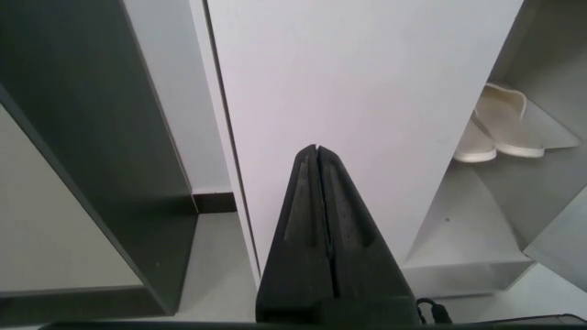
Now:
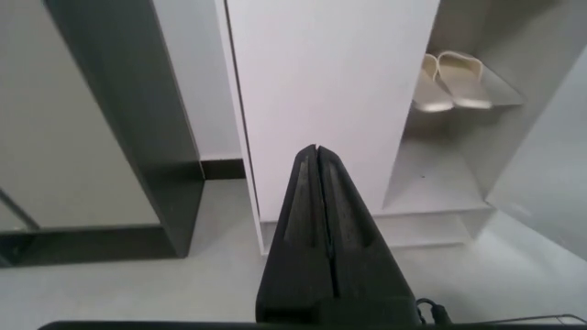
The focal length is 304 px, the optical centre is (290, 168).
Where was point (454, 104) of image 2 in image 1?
[497, 152]
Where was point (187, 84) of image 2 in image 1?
[177, 114]
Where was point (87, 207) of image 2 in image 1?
[55, 269]
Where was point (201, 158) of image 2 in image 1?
[193, 191]
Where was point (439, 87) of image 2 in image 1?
[478, 128]
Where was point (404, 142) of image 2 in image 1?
hidden
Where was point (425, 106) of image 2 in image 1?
[463, 155]
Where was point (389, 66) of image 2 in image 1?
[427, 118]
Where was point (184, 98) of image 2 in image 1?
[174, 129]
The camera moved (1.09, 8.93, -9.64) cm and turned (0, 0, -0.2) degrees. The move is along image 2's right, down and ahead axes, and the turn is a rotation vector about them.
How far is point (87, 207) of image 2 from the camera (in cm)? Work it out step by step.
Same point in image 1: (55, 269)
Lens distortion: small
Corrected for the turn = (55, 269) rotated by (0, 0, 0.2) degrees = (55, 268)
Shift in y = 268 - 207 = 61 px
Pixels from centre = 268 - 168 = 100 px
Depth = (focal length * move down - pixels from centre * move ahead) / shift = (304 * 8.93 - 100 * (-9.64)) / 61 = (2714.72 - (-964)) / 61 = 3678.72 / 61 = 60.3 cm
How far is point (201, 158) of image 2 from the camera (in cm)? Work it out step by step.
Same point in image 1: (193, 191)
Lens distortion: small
Corrected for the turn = (193, 191) rotated by (0, 0, 0.2) degrees = (193, 191)
Shift in y = 191 - 158 = 33 px
Pixels from centre = 191 - 168 = 23 px
Depth = (focal length * move down - pixels from centre * move ahead) / shift = (304 * 8.93 - 23 * (-9.64)) / 33 = (2714.72 - (-221.72)) / 33 = 2936.44 / 33 = 89.0 cm
